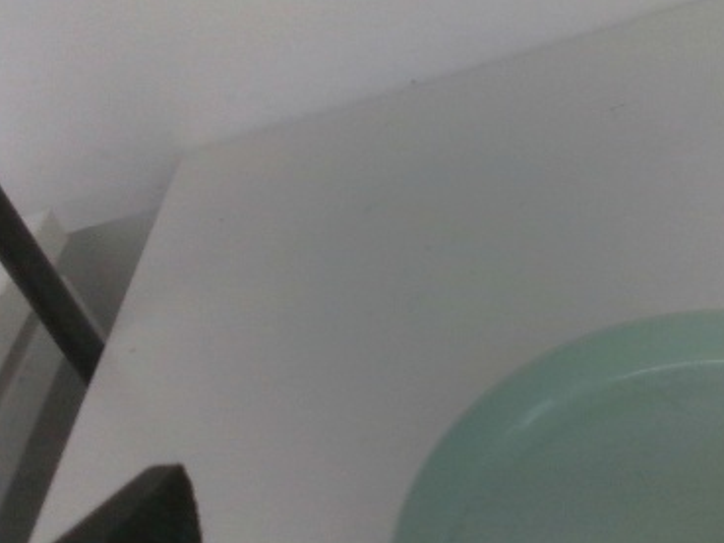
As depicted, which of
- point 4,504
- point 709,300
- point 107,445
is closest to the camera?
point 709,300

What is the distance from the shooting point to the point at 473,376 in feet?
1.148

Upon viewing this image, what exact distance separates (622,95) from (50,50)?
0.379 meters

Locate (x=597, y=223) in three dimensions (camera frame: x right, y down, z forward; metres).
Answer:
(0.109, -0.023, 0.406)

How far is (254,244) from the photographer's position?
1.670 ft

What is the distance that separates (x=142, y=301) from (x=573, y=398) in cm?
26.9

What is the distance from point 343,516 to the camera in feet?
1.026

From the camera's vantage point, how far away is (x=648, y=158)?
0.437 m

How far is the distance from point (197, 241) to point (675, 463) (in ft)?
1.100

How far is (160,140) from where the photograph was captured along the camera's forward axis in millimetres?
662

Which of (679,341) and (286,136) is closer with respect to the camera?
(679,341)

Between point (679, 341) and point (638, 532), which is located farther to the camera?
point (679, 341)

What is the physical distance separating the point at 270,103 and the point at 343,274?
231 millimetres

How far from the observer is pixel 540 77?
1.846 feet

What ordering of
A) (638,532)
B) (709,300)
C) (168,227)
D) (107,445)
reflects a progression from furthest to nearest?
(168,227) > (107,445) > (709,300) > (638,532)

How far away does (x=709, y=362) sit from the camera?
305mm

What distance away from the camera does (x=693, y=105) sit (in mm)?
465

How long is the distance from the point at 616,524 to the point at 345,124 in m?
0.397

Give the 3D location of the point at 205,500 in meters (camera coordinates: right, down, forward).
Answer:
(-0.059, 0.088, 0.347)

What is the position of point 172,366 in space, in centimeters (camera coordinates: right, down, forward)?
(-8.9, 4.5, 43.4)

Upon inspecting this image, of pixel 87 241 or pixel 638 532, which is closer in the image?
pixel 638 532

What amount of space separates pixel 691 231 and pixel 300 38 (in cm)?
33.0

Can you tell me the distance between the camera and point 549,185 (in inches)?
17.69
